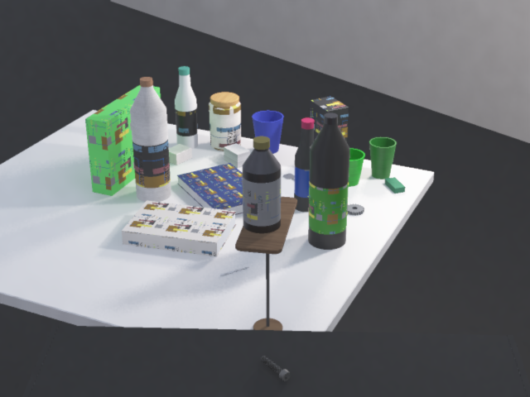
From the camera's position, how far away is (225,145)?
8.303 feet

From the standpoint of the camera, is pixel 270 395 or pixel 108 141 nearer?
pixel 270 395

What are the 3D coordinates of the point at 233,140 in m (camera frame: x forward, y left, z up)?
(2.531, 0.089, 0.163)

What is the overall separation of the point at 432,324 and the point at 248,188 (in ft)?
5.836

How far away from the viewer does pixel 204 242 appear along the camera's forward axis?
202.4 centimetres

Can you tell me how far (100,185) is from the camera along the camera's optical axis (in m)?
2.301

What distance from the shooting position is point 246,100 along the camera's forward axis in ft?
16.931

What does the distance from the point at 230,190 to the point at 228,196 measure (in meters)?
0.032

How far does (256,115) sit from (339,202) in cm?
60.4

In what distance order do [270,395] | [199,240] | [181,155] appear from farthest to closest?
[181,155]
[199,240]
[270,395]

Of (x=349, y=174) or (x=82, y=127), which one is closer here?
(x=349, y=174)

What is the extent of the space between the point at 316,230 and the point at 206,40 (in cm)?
432.3

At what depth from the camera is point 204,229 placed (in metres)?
2.072

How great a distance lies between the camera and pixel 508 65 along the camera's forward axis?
455.7 centimetres

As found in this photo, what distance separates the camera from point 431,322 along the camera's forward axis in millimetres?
3210

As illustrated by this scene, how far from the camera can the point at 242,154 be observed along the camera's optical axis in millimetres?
2439

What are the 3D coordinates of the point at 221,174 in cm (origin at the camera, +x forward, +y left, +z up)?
(235.4, 11.3, 6.1)
